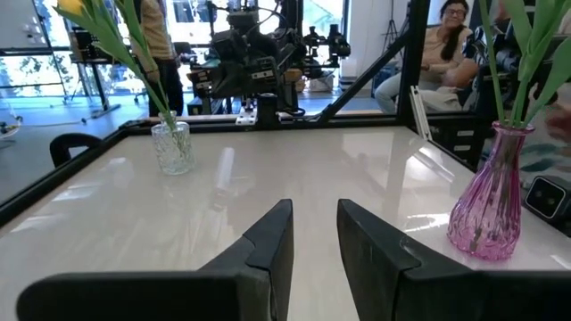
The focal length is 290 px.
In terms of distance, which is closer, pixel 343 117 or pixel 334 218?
pixel 334 218

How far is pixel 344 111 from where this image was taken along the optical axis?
819mm

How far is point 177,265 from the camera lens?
0.324 m

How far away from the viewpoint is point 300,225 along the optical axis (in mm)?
391

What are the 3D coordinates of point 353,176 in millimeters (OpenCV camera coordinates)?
(117, 23, 517)

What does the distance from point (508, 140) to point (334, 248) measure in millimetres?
215

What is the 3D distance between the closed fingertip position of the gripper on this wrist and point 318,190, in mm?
369

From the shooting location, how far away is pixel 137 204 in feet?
1.434

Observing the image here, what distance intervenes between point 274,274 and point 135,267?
1.048ft

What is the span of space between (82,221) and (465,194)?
0.502 metres

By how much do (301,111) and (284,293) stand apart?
27.86 inches

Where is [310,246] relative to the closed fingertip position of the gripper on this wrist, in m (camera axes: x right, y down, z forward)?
(0.016, 0.082, 0.243)

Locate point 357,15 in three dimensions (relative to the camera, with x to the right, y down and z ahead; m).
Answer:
(1.036, -2.224, 4.316)

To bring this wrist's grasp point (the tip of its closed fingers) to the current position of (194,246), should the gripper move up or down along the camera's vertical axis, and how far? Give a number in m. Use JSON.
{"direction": "down", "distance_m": 0.083}

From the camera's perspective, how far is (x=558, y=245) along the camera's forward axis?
34.6 cm

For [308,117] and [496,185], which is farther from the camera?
[308,117]

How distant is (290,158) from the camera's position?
592 millimetres

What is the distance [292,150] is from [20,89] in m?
4.730

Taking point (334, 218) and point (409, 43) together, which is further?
point (409, 43)

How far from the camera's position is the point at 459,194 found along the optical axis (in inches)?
18.02

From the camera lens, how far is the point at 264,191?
18.64 inches

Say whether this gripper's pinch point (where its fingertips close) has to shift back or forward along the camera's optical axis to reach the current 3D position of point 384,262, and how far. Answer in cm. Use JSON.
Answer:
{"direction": "back", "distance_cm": 4.4}

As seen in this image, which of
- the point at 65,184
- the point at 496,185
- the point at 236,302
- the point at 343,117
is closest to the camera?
the point at 236,302

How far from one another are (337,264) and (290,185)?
187 millimetres

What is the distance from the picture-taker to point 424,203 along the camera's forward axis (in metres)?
0.435

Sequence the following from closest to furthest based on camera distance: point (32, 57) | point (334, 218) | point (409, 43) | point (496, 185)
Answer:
point (496, 185) → point (334, 218) → point (409, 43) → point (32, 57)

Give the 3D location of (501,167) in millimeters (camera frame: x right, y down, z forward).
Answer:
(215, 4, 287)
